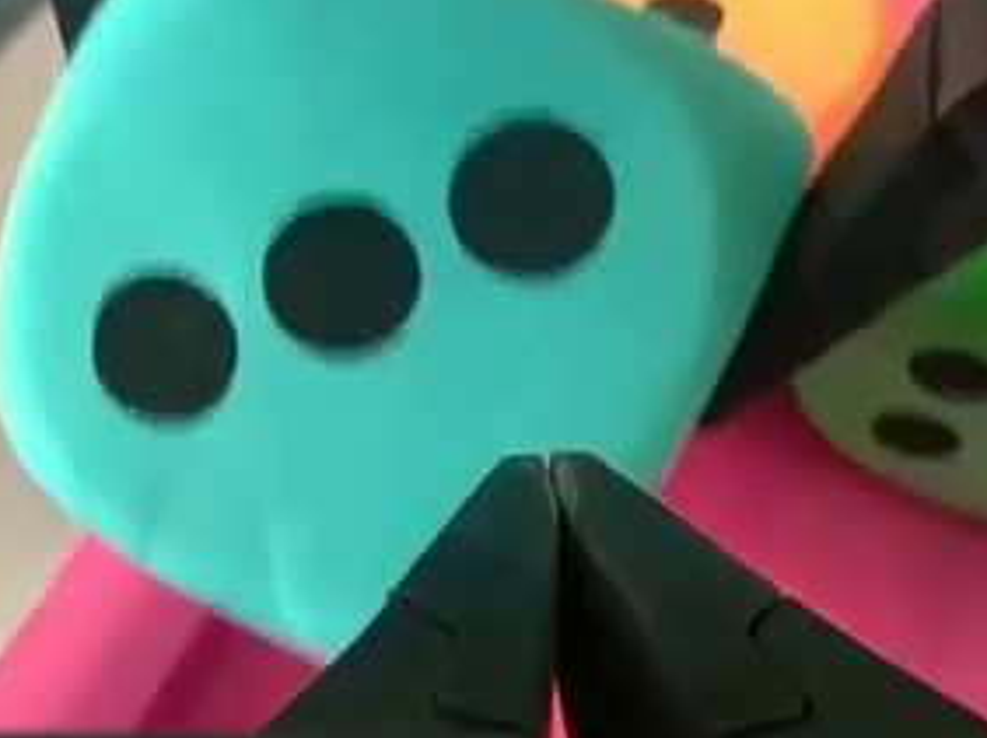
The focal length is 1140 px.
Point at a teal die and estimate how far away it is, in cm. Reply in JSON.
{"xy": [411, 183], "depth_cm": 11.5}
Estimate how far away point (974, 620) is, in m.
0.233
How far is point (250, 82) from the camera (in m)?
0.114
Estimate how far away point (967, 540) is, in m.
0.243
